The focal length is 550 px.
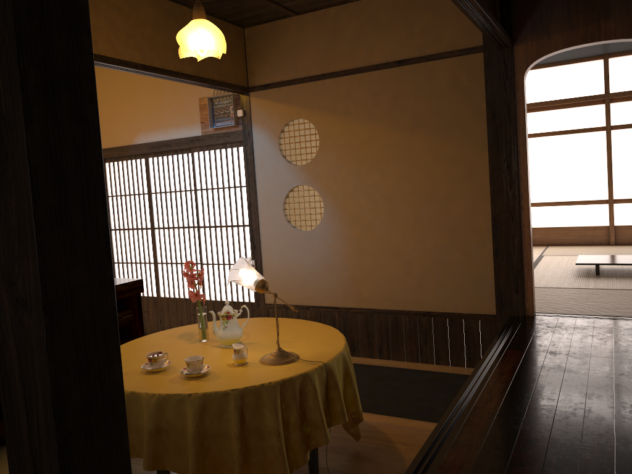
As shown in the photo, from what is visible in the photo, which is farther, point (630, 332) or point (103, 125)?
point (103, 125)

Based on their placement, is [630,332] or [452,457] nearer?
[452,457]

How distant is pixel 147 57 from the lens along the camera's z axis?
158 inches

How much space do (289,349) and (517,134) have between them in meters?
2.41

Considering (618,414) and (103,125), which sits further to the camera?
(103,125)

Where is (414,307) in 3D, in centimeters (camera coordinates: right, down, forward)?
(82, 71, 454)

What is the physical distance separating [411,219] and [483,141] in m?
0.83

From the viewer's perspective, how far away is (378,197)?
181 inches

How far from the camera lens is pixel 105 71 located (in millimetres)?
5991

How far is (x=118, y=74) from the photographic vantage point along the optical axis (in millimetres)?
5902

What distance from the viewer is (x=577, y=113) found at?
1137 centimetres

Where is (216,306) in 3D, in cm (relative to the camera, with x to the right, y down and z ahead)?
(-101, 87, 556)

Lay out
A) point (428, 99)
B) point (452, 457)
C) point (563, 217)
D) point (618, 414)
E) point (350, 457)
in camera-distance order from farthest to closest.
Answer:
point (563, 217) → point (428, 99) → point (350, 457) → point (618, 414) → point (452, 457)

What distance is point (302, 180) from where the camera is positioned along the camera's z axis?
4.94 m

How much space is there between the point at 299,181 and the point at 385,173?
828 millimetres

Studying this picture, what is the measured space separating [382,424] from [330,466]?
58 cm

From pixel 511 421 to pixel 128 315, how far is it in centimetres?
248

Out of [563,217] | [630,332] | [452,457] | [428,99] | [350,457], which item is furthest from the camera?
[563,217]

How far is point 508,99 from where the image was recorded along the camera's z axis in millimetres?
4042

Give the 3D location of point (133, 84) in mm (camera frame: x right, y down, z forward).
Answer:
(-1943, -1454, 5810)

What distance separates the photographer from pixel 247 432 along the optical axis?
2.32 metres

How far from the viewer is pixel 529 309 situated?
4110mm

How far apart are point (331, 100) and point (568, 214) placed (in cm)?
857
